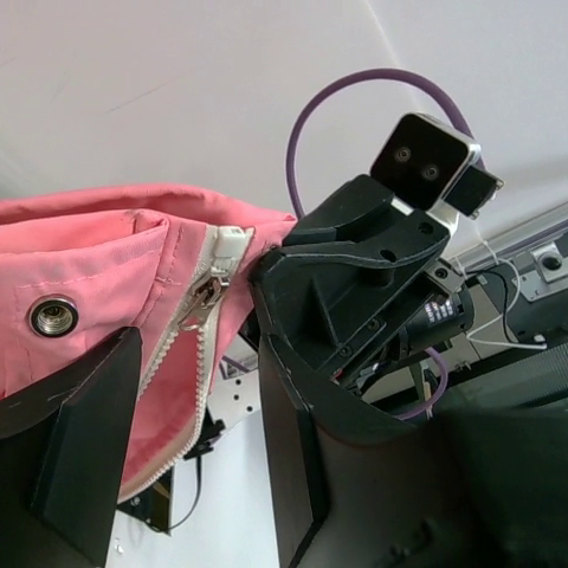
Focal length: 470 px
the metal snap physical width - 1 centimetre.
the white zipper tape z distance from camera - 16 centimetres.
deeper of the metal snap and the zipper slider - The zipper slider.
